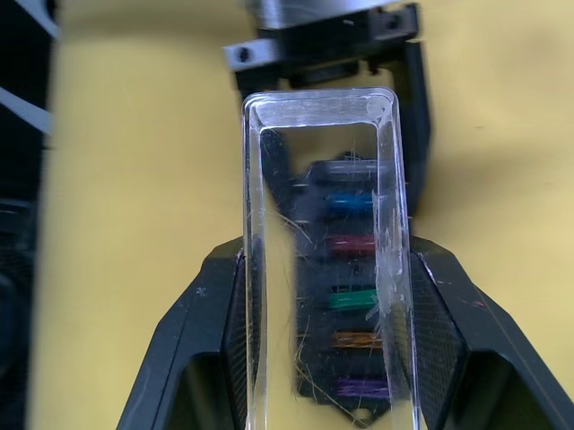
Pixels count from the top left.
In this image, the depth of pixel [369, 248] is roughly 4.1 inches.
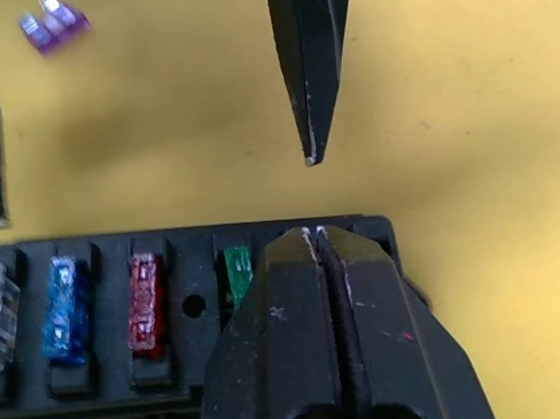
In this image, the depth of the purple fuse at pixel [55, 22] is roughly 6.3 inches.
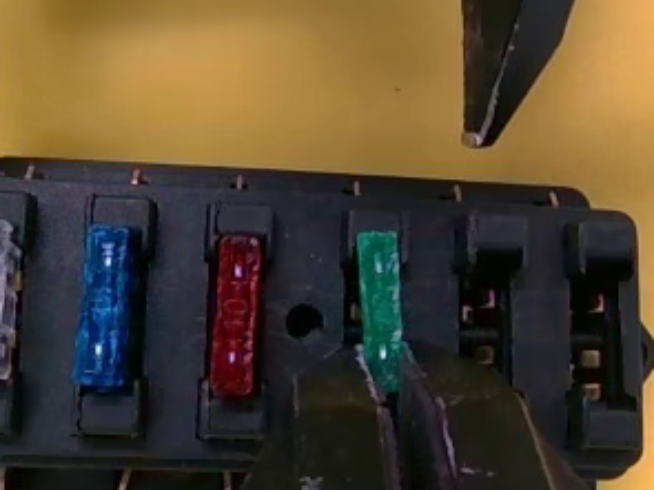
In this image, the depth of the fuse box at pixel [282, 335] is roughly 4.3 inches.
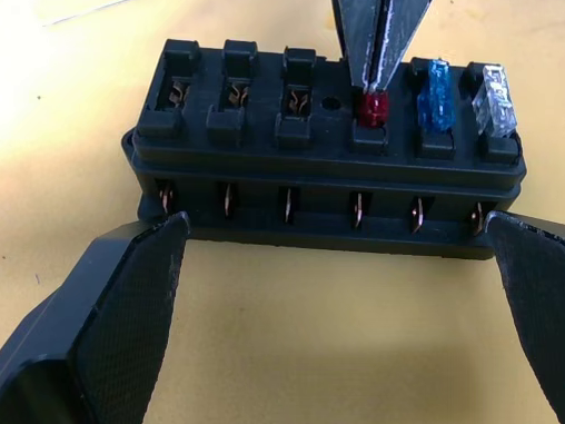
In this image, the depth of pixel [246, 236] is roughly 4.6 inches.
